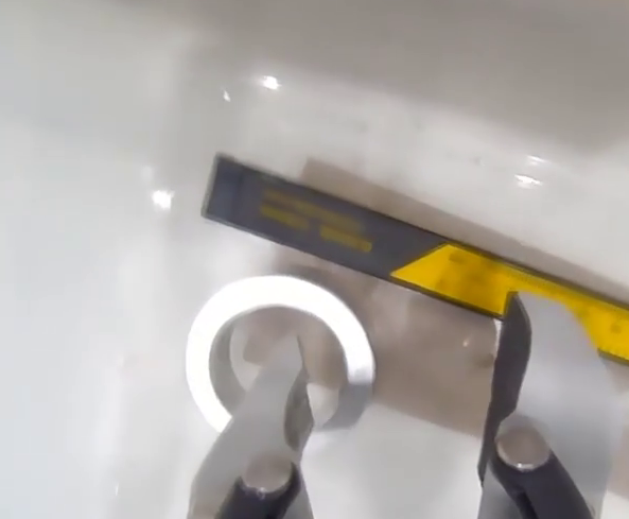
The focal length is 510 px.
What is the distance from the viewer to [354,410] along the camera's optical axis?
0.136 metres

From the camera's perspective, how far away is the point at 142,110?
150 millimetres

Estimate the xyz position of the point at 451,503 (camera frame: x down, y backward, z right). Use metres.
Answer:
(0.076, -0.146, 0.041)

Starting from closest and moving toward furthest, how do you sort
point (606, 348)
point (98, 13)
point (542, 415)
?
point (542, 415) < point (606, 348) < point (98, 13)

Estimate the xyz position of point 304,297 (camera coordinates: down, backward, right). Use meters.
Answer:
(0.010, -0.128, -0.003)

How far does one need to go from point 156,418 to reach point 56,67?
9.9 centimetres

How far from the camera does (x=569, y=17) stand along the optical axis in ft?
0.420

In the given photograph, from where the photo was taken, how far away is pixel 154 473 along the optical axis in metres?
0.162

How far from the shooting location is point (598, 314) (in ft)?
0.407

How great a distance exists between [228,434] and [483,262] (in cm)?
7.5

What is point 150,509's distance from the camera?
6.44 inches

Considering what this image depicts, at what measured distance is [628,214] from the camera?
0.129 metres

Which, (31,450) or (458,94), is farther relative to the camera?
(31,450)

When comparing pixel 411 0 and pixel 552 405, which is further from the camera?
pixel 411 0

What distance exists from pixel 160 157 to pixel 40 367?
0.073 m

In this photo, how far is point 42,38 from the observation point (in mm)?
153

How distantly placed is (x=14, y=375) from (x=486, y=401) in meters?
0.142
